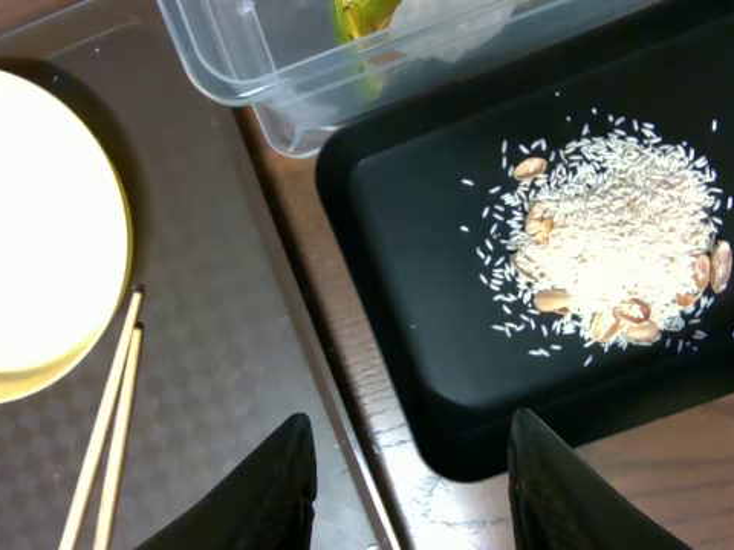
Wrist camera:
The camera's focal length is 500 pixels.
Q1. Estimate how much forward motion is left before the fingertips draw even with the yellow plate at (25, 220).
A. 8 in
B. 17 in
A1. A

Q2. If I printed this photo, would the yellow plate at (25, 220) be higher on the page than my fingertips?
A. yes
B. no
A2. A

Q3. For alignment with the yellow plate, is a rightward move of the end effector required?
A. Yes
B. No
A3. B

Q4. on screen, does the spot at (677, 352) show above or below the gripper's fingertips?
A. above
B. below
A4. A

